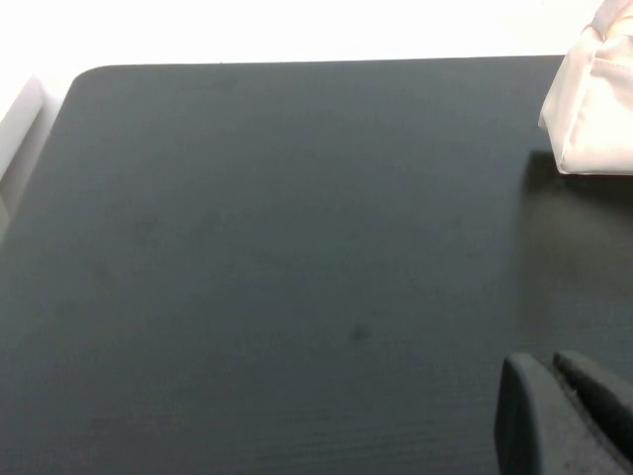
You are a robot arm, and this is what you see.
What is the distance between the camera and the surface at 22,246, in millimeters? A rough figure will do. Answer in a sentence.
The surface at 22,246 lies at roughly 380 mm from the camera.
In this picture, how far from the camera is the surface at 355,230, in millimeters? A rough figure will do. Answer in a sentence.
In camera coordinates, the surface at 355,230 has a depth of 389 mm.
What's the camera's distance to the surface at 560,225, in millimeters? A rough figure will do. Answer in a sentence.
From the look of it, the surface at 560,225 is 391 mm from the camera.
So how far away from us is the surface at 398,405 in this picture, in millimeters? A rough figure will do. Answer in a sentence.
From the lens, the surface at 398,405 is about 290 mm away.
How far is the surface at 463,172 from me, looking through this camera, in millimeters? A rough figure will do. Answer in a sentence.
Seen from the camera, the surface at 463,172 lies at a depth of 439 mm.
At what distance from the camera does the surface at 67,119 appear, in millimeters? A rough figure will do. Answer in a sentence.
The surface at 67,119 has a depth from the camera of 505 mm.
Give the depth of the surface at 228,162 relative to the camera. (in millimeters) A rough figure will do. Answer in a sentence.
From the viewpoint of this photo, the surface at 228,162 is 453 mm away.
